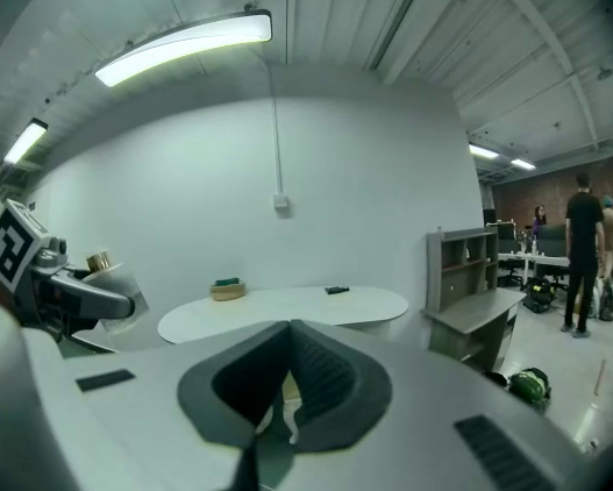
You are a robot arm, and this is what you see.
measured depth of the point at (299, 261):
117.6 cm
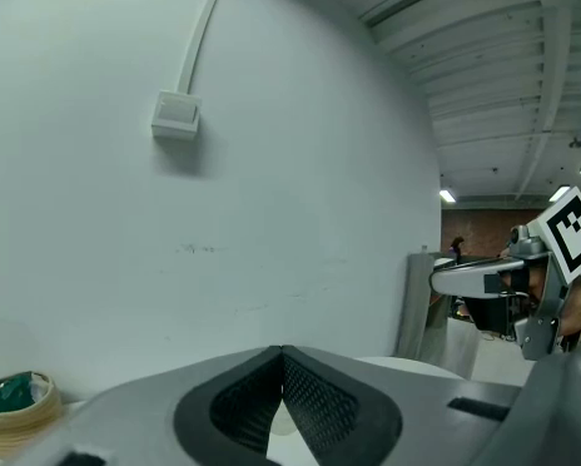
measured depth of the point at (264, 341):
44.6 cm
